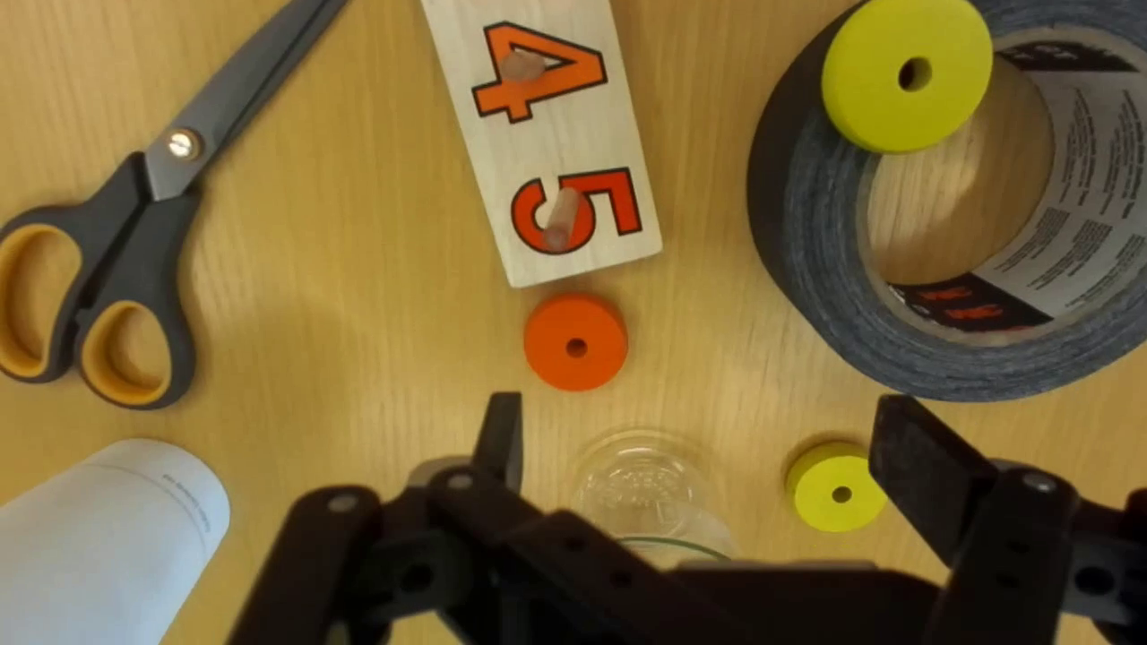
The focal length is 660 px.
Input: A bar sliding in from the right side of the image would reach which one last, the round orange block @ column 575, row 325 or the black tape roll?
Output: The round orange block
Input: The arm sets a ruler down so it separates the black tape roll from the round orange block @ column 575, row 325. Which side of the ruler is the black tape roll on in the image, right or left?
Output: Right
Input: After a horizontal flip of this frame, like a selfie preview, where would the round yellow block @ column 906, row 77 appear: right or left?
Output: Left
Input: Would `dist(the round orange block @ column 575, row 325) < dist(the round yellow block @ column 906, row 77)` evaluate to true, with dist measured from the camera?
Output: No
